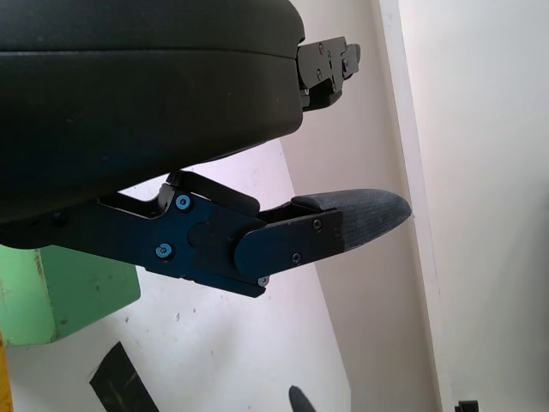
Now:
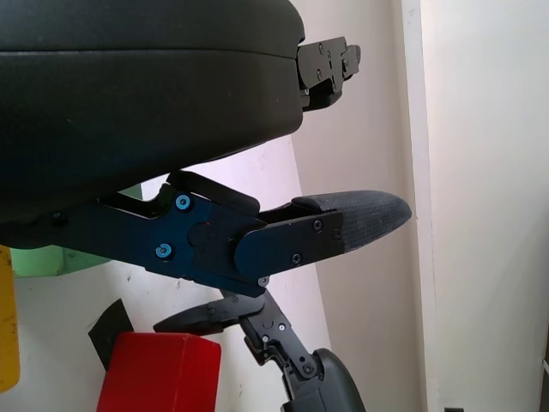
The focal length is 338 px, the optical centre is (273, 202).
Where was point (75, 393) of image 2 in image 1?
out of view
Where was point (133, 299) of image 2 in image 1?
[132, 339]
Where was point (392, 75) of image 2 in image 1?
[377, 79]
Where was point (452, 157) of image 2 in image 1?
[444, 153]
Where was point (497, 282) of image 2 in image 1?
[500, 273]
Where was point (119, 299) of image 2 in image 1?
[118, 342]
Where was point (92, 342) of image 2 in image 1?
[93, 390]
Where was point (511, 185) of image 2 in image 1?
[506, 177]
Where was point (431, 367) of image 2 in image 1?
[441, 363]
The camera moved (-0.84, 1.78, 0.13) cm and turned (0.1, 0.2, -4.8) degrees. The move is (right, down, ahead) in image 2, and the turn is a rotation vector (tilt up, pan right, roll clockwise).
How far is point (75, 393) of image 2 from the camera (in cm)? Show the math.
Match in image 1: out of view, so can't triangulate
Depth ≈ 15.8 cm
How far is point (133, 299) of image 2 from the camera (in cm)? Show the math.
Match in image 1: (132, 339)
Lens distortion: small
Corrected for the turn = (132, 339) rotated by (-0.1, -0.2, 4.8) degrees = (119, 328)
Shift in y = 328 - 299 = 29 px
Pixels from centre = 328 - 202 = 126 px
Depth = (focal length × move down - pixels from centre × move ahead) / shift = (338 × 1.78 - 126 × 0.13) / 29 = (601.64 - 16.38) / 29 = 585.26 / 29 = 20.2 cm
